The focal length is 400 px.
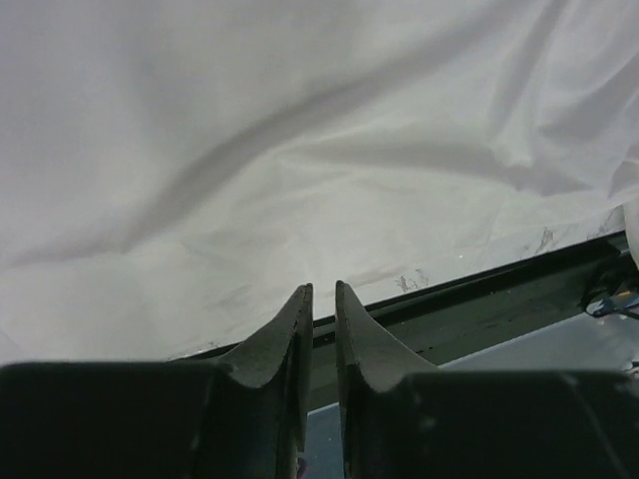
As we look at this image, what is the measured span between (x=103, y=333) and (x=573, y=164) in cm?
35.0

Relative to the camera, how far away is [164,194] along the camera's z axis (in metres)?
0.20

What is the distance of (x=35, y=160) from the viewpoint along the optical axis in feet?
0.55

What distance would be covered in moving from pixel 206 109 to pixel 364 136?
83mm

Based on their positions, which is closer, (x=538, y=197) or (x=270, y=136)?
(x=270, y=136)

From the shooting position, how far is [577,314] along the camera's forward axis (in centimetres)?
50.3

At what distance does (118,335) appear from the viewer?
25.4 cm

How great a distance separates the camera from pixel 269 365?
0.242 ft

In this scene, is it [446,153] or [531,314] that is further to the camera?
[531,314]

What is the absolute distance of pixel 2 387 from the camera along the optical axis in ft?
0.11

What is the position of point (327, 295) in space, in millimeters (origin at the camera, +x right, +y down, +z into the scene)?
(6, 43, 301)

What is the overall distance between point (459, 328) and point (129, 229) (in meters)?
0.34

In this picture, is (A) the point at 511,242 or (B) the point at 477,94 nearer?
(B) the point at 477,94

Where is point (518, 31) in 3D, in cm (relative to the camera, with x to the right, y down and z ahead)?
(10.4, -10.8, 20.4)

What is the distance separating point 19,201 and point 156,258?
6.9 centimetres

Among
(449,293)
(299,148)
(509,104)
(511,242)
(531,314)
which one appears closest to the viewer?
(299,148)

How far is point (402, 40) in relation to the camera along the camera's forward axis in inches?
7.33

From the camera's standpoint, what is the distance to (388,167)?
236mm

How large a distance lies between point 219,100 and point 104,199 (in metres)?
0.07

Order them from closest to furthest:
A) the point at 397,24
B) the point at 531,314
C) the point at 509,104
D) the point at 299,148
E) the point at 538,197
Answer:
the point at 397,24
the point at 299,148
the point at 509,104
the point at 538,197
the point at 531,314

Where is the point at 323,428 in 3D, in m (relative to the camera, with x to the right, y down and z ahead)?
(0.005, 0.226, 0.471)

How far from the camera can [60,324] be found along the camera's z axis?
0.23 meters

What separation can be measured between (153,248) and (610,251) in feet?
1.51
